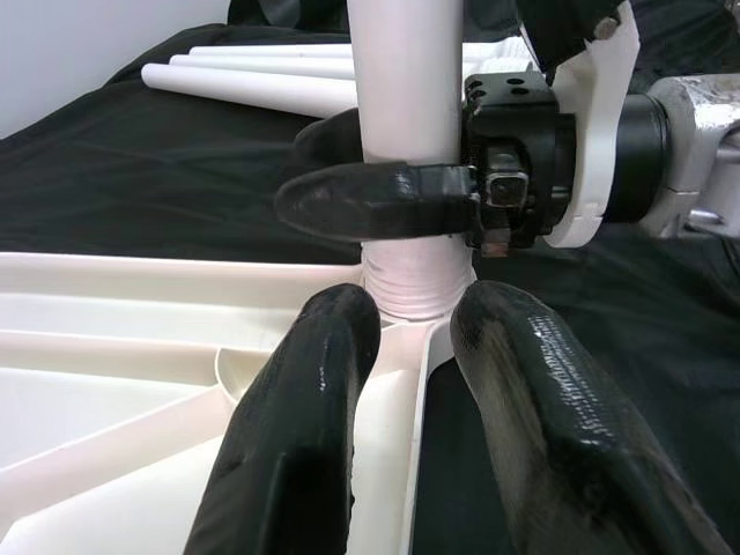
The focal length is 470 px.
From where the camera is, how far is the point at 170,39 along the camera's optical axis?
63.0 cm

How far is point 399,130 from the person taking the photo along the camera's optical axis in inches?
6.50

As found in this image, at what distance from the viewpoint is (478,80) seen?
0.186 meters

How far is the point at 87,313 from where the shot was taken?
0.259 m

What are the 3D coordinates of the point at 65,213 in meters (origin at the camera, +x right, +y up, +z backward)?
(-0.239, 0.049, -0.366)

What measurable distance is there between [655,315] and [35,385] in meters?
0.314

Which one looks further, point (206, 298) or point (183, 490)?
point (206, 298)

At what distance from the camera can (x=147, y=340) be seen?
220 mm

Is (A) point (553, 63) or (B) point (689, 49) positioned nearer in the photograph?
(A) point (553, 63)

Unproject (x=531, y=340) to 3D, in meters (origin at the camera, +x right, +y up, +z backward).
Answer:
(0.024, -0.010, -0.070)

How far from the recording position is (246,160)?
1.308 feet

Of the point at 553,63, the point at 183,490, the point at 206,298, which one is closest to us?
the point at 553,63

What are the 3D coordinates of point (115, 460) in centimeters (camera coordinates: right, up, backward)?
(-10.8, -7.8, -19.8)

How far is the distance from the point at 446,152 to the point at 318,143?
75 millimetres

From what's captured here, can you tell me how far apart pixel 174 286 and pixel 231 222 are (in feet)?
0.296

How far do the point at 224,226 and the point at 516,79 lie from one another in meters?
0.223

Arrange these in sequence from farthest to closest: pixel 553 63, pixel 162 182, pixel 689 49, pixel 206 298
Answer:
pixel 689 49 → pixel 162 182 → pixel 206 298 → pixel 553 63

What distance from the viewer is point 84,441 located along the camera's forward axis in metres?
0.200

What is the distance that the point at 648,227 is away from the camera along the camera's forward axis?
18.7 centimetres

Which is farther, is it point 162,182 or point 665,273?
point 162,182

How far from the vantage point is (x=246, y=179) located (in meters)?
0.376

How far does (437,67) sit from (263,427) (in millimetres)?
134

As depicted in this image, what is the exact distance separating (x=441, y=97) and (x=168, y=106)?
43.3cm
